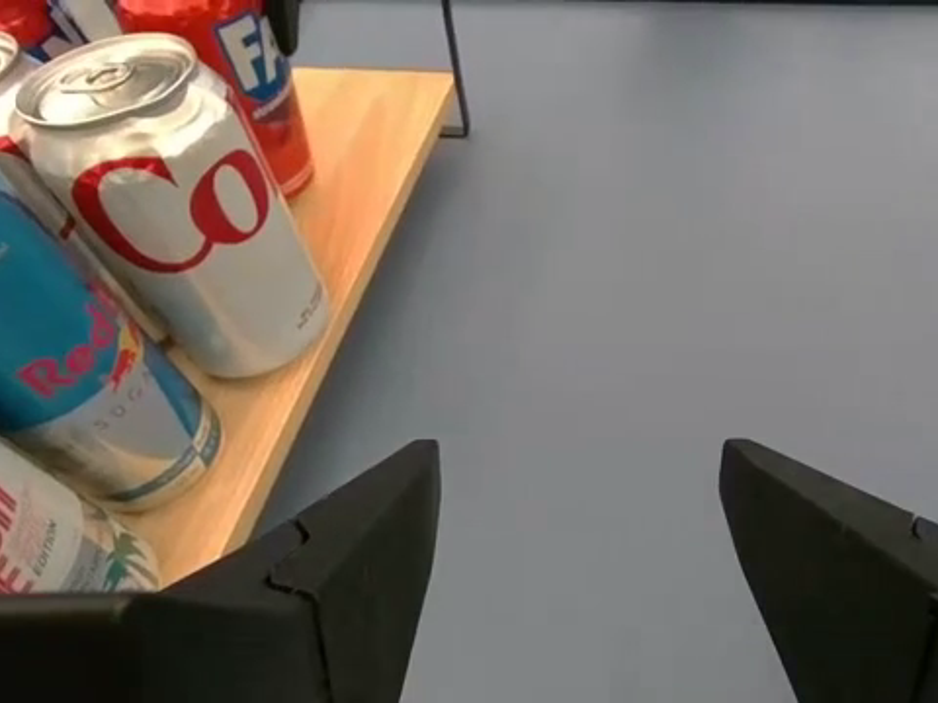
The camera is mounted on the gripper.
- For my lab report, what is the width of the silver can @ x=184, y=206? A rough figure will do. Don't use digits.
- six centimetres
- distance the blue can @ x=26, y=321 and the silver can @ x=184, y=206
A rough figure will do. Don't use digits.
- six centimetres
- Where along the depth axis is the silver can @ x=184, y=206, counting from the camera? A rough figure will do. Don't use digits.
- twenty centimetres
